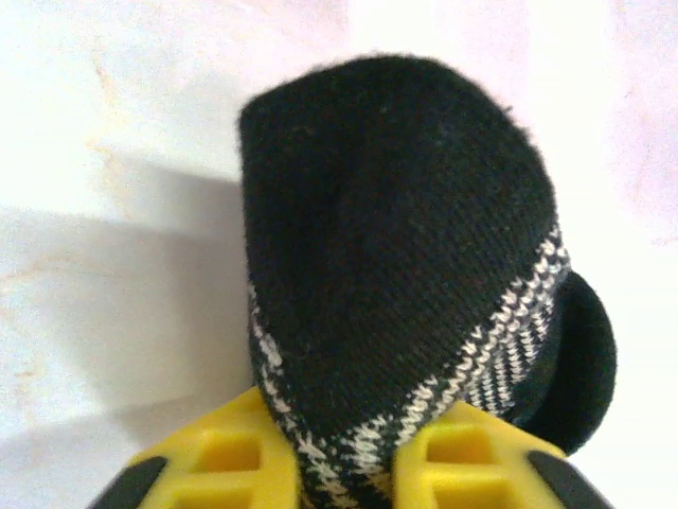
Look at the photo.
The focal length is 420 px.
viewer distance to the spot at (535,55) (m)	0.105
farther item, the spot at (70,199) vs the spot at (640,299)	spot at (640,299)
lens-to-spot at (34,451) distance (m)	0.078
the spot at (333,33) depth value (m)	0.079
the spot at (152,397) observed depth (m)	0.086
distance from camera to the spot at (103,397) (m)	0.081
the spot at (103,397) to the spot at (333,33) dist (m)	0.083
